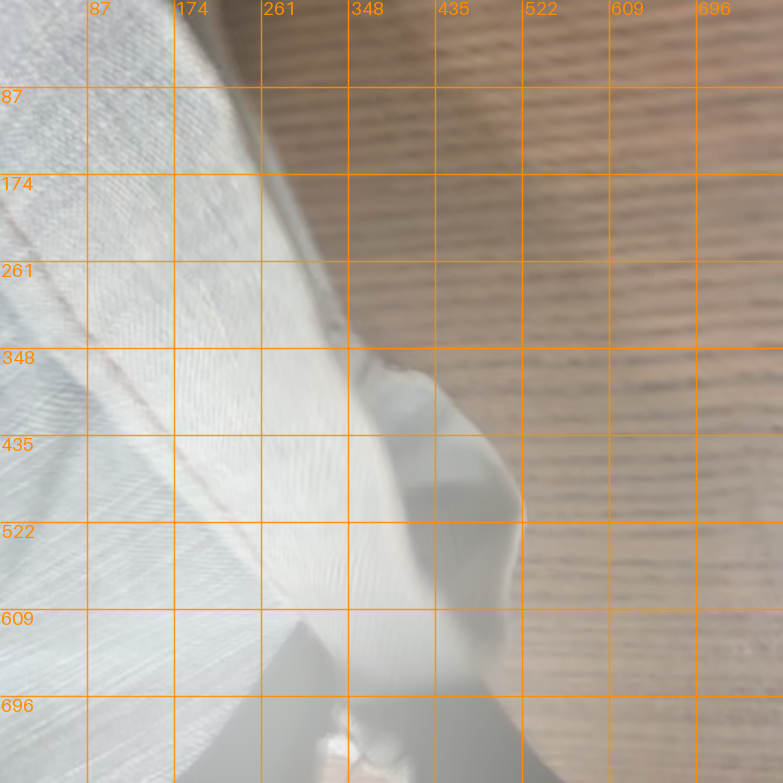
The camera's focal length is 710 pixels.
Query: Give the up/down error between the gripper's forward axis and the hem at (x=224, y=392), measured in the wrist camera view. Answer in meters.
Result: up: 0.031
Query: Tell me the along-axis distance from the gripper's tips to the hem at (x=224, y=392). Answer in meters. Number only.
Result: 0.015
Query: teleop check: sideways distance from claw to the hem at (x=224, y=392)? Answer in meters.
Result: left: 0.019
